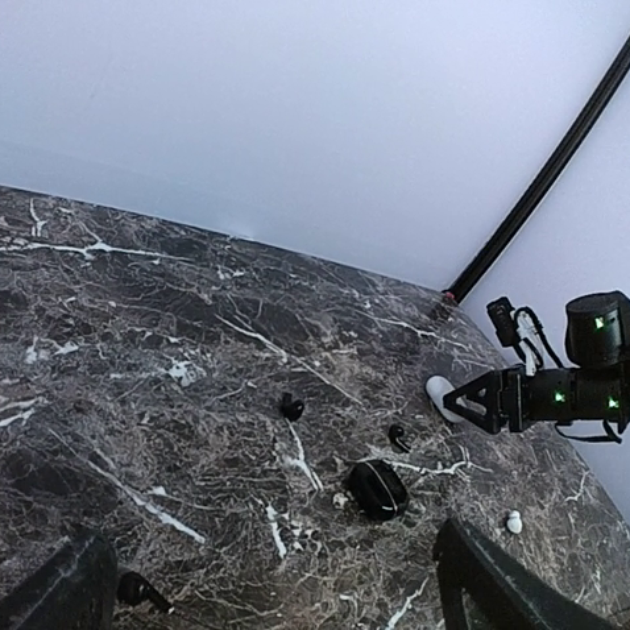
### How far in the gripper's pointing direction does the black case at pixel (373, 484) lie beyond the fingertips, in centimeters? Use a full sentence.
The remaining forward travel before the fingers are even with the black case at pixel (373, 484) is 18.4 centimeters.

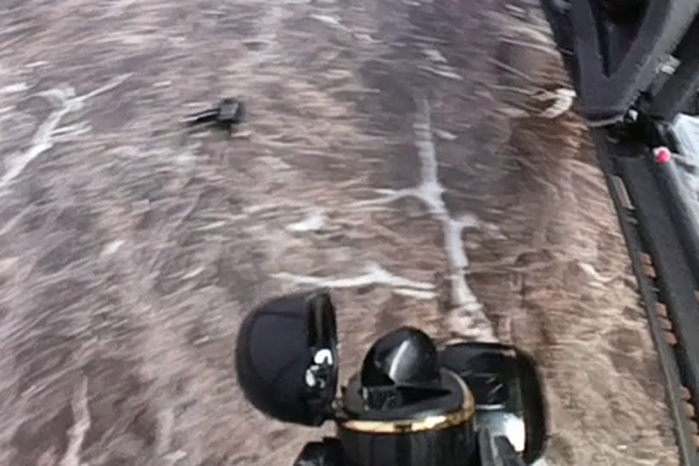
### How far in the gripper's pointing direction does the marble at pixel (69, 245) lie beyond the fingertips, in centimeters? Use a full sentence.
The remaining forward travel before the fingers are even with the marble at pixel (69, 245) is 13.6 centimeters.

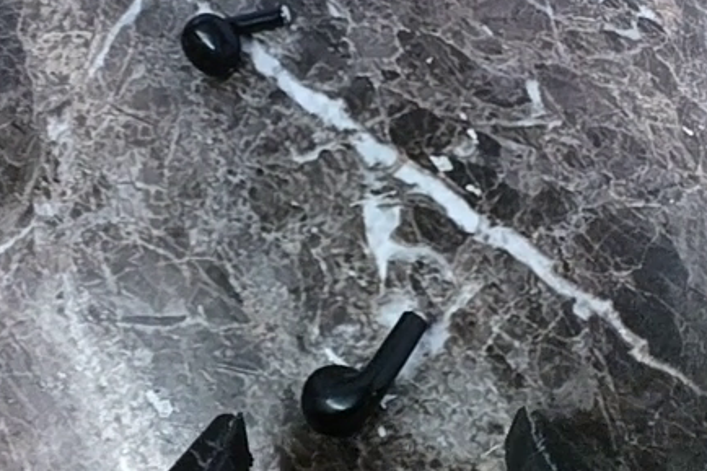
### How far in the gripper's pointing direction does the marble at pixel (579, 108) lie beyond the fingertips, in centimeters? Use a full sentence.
The remaining forward travel before the fingers are even with the marble at pixel (579, 108) is 7.3 centimeters.

